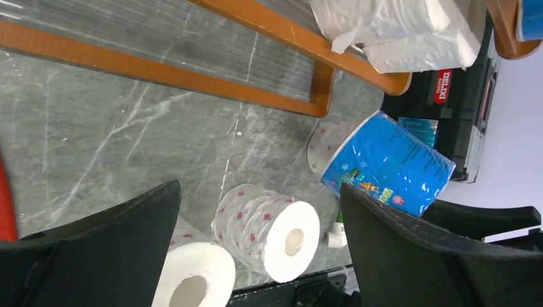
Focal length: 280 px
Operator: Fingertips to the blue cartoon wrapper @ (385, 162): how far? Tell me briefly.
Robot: The distance separating the blue cartoon wrapper @ (385, 162) from the fingertips is 17.7 cm.
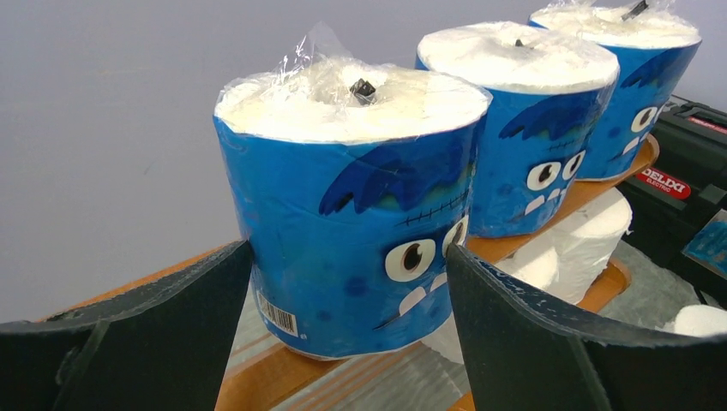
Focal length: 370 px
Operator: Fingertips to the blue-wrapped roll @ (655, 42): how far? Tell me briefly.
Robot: The distance separating the blue-wrapped roll @ (655, 42) from the fingertips is 23.3 cm.
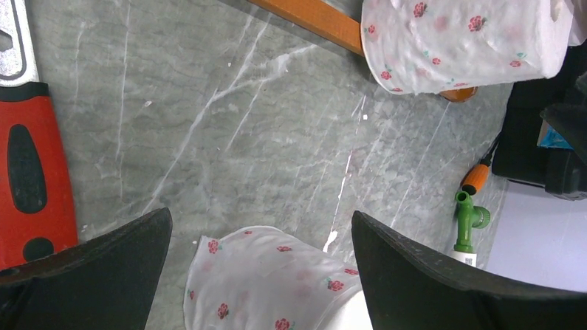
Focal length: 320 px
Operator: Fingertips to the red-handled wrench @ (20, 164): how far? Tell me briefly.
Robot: The distance separating the red-handled wrench @ (20, 164) from the fingertips is 11.1 cm.
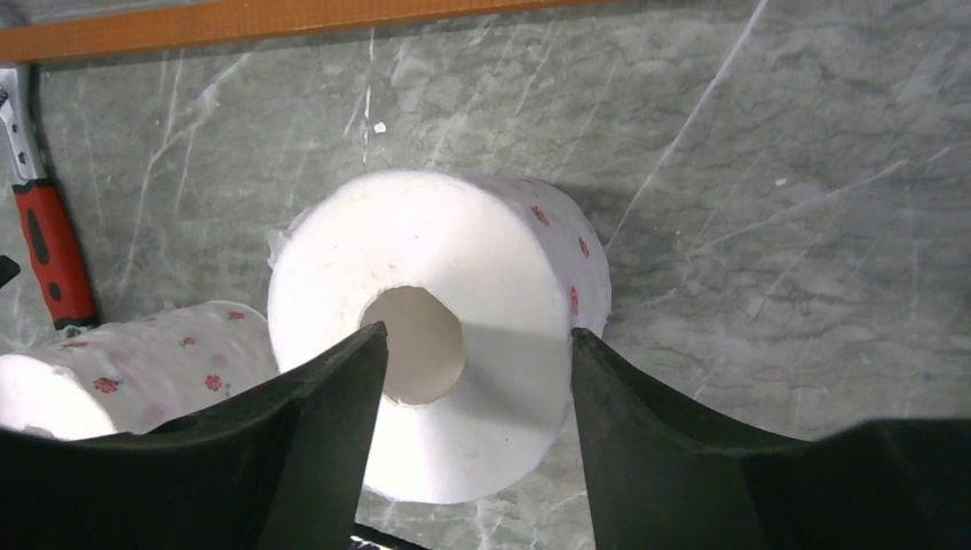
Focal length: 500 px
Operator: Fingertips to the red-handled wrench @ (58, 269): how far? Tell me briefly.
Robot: The distance separating the red-handled wrench @ (58, 269) from the fingertips is 37.1 cm.
